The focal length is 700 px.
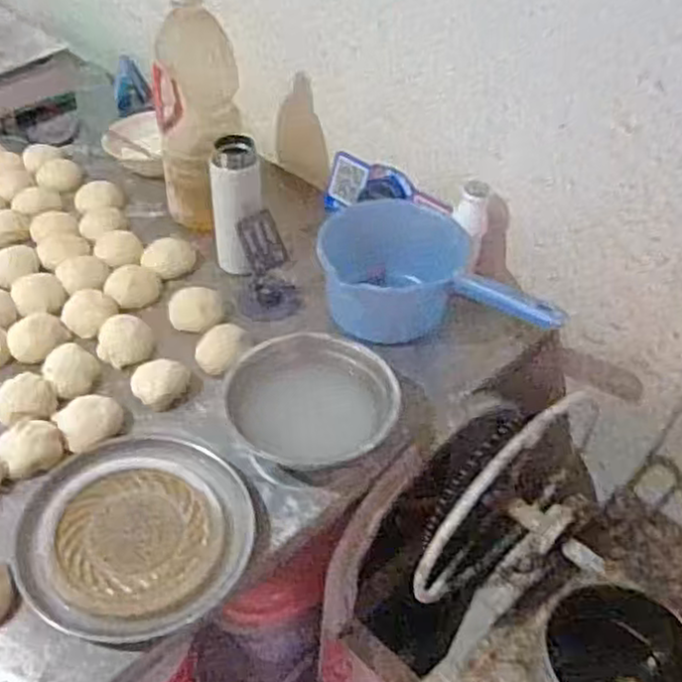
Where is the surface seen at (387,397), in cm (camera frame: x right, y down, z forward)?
(4.7, 6.9, 78.9)

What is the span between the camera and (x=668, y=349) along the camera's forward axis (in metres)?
0.879

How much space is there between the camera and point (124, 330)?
897 millimetres

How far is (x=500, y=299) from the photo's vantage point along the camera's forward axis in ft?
2.734

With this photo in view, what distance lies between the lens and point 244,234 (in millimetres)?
903

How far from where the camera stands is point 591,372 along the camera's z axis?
0.970 metres

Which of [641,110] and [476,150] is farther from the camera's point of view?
[476,150]

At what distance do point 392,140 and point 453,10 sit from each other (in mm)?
190

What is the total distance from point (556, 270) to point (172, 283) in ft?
1.668

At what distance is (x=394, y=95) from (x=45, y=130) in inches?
28.52

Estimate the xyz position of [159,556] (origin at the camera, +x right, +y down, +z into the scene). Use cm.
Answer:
(-18.3, 21.7, 65.5)

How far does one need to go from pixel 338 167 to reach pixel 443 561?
62.3 cm

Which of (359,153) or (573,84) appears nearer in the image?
(573,84)

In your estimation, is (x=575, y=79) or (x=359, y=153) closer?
(x=575, y=79)

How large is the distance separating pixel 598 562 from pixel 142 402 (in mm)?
547

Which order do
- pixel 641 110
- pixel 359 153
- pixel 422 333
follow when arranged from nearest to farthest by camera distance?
pixel 641 110, pixel 422 333, pixel 359 153

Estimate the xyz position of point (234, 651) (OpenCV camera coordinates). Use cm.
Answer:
(-18.3, 53.1, 111.0)

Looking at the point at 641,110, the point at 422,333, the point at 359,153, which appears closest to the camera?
the point at 641,110

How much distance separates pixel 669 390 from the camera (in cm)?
89.7

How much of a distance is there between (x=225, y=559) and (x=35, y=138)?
40.17 inches

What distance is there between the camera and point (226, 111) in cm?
102.1

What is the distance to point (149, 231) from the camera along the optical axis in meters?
1.091

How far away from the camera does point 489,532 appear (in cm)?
82.3
